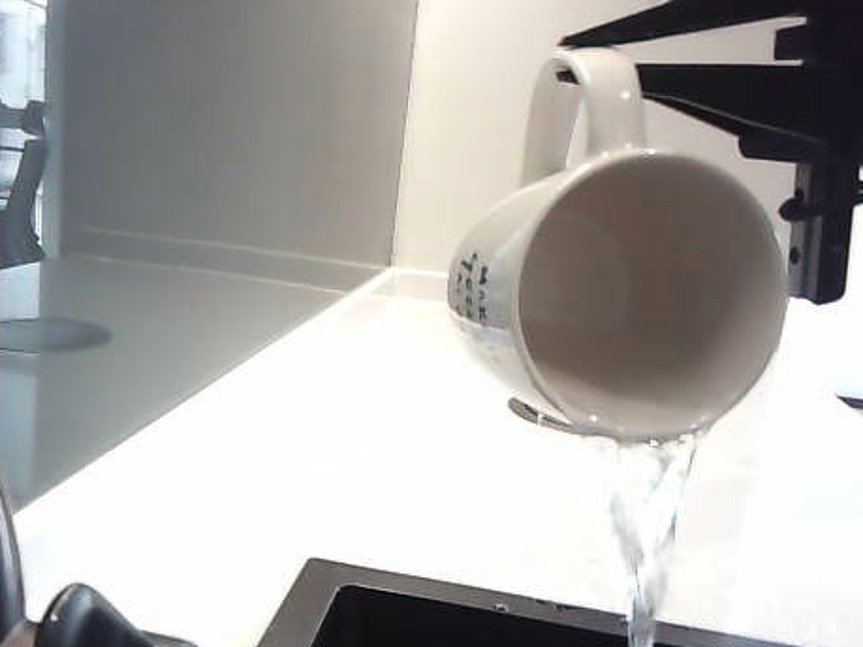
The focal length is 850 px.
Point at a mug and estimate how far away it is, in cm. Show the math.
Position in the image: (617, 292)
Edge pixels: (523, 173), (732, 405)
Size in the image = sqrt((732 - 523)^2 + (405 - 173)^2) = 312 px
Real size: about 11.7 cm
Distance from the camera = focal length * real size / size in the image = 850 * 11.7 / 312 = 31.9 cm
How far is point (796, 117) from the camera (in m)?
0.282
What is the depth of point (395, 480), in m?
0.648
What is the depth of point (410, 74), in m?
1.307
